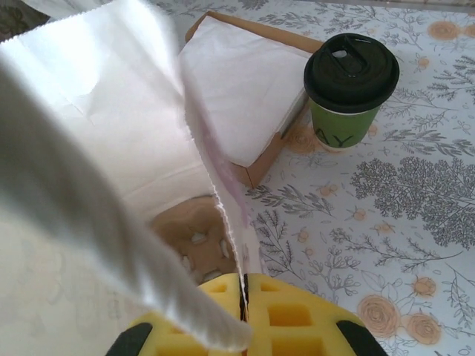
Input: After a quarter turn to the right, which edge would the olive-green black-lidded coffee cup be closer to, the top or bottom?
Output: Bottom.
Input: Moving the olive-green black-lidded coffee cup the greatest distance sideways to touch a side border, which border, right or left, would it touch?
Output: Left.
